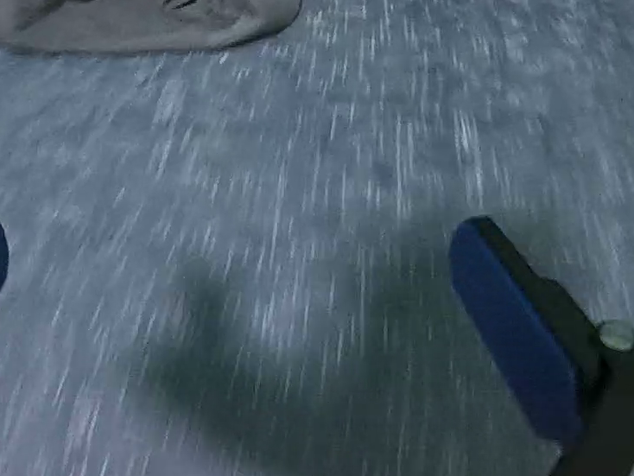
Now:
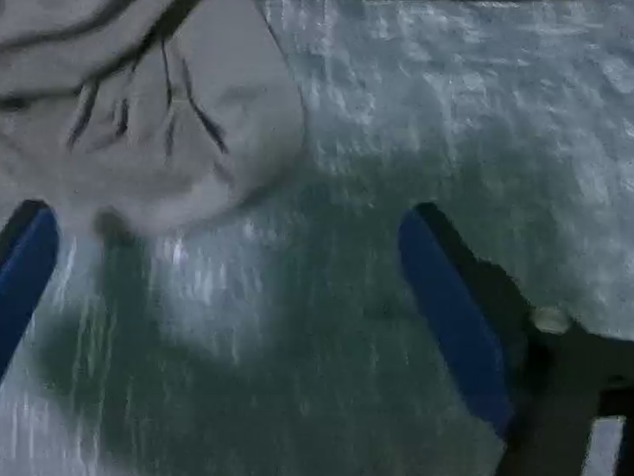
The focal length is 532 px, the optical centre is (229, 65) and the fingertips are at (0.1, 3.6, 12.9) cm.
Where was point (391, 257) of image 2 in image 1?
[346, 68]
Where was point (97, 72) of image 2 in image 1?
out of view
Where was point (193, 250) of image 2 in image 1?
[233, 57]
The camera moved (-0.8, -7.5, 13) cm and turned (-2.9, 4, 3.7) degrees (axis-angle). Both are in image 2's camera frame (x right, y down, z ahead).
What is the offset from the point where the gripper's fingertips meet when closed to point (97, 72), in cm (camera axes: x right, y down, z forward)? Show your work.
Match in image 1: out of view, so can't triangulate
Depth ≈ 18.5 cm
Right of the camera = (x − centre x) × depth ÷ focal length = (97 − 229) × 18.5 ÷ 532 = -4.6 cm
Down from the camera = (y − centre y) × depth ÷ focal length = (72 − 65) × 18.5 ÷ 532 = 0.2 cm
Offset = (right, down, depth) − fingertips = (-4.6, 0.2, 18.5) − (0.1, 3.6, 12.9) = (-4.7, -3.4, 5.6) cm
Between the fingers? no
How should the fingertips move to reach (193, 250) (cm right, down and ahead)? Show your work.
Match in image 1: (233, 57)
Lens distortion: small
Corrected for the turn = (233, 57) rotated by (2.9, -4, -3.7) degrees = (194, 31)
Disparity in y = 31 − 250 = -219 px
Pixels from centre = 31 − 65 = -34 px
Depth = (focal length × move down − pixels from centre × move ahead) ÷ disparity = (532 × (-7.5) − (-34) × 13) ÷ (-219) = (-3990 − (-442)) ÷ (-219) = -3548 ÷ (-219) = 16.2 cm
Right of the camera ≈ -1.1 cm
Down from the camera ≈ 5.9 cm
Offset = (right, down, depth) − fingertips = (-1.1, 5.9, 16.2) − (0.1, 3.6, 12.9) = (-1.2, 2.3, 3.3) cm
Between the fingers? no
